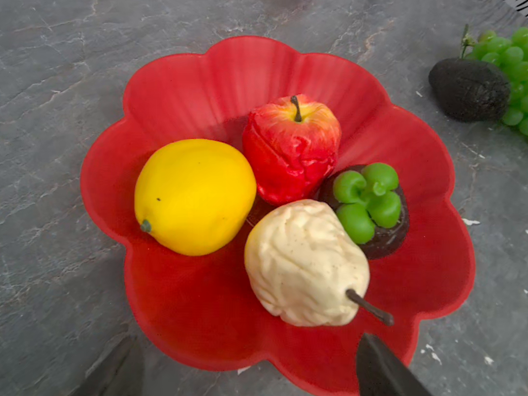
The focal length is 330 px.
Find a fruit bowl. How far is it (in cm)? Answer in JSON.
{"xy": [218, 79], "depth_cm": 28.1}
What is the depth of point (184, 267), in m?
0.197
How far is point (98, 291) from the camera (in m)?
0.204
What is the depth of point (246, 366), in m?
0.151
